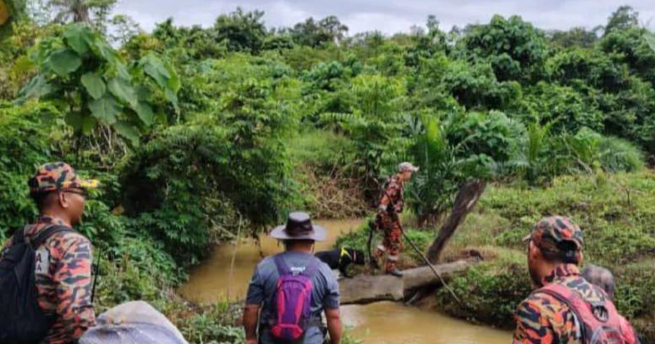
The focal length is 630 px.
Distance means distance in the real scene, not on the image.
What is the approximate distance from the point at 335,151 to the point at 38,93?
39.9 ft

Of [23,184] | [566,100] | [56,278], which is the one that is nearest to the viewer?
[56,278]

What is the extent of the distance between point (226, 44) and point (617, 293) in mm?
21878

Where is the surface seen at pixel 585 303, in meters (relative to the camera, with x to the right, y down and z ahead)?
(0.95, 0.48, 2.22)

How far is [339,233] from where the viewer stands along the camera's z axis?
13048 millimetres

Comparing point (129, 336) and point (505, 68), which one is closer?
point (129, 336)

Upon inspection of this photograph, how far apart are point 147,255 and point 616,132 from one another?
16.4 meters

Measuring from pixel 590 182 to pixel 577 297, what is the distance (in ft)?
40.3

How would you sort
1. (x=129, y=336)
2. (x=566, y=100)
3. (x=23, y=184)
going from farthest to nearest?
(x=566, y=100), (x=23, y=184), (x=129, y=336)

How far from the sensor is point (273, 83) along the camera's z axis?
965cm

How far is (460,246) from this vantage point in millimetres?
10170

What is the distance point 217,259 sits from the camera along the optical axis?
10885mm

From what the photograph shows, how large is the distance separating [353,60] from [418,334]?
46.3ft

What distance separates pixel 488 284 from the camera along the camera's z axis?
27.3 feet

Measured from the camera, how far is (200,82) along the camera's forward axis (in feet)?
34.6

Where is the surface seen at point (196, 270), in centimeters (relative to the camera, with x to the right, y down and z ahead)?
(-205, 157, 1007)

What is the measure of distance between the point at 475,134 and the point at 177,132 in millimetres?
7572

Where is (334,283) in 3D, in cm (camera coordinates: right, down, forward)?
(4, 65, 365)

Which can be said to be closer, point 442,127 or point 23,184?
point 23,184

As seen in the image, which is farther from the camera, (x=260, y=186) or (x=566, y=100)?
(x=566, y=100)

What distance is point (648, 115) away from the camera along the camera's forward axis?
64.0 ft

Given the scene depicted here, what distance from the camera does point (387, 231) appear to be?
914cm

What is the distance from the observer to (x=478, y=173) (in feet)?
40.4
